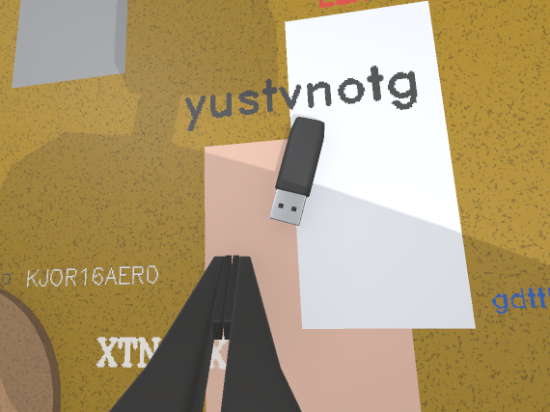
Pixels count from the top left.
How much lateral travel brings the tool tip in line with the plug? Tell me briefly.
26 mm right to line up with the plug.
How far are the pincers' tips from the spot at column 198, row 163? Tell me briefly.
My estimate: 46 mm.
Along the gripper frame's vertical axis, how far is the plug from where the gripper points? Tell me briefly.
Just 36 mm up.
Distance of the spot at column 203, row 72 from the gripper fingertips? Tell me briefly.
Around 88 mm, I'd say.
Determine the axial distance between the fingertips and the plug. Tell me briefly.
Roughly 9 mm ahead of the tips.
